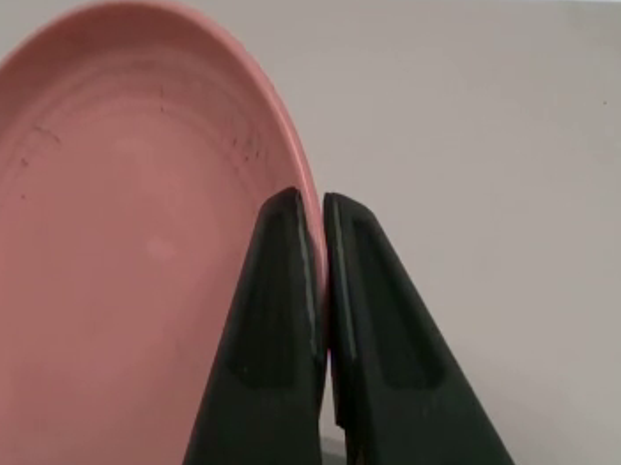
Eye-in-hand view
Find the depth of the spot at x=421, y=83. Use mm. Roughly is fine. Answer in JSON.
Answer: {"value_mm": 602}
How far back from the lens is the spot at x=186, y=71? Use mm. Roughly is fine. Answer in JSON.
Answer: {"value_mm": 163}
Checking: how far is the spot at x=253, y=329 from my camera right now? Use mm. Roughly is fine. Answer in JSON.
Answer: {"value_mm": 96}
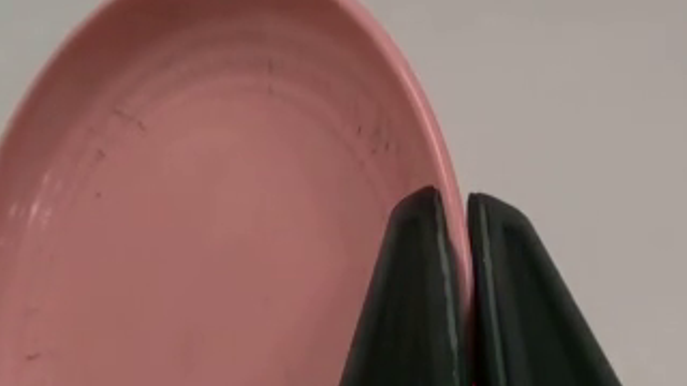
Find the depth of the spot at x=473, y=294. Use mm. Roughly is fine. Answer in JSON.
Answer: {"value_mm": 107}
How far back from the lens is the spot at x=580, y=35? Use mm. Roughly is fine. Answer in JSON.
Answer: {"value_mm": 691}
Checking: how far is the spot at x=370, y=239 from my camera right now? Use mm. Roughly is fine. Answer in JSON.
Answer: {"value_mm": 149}
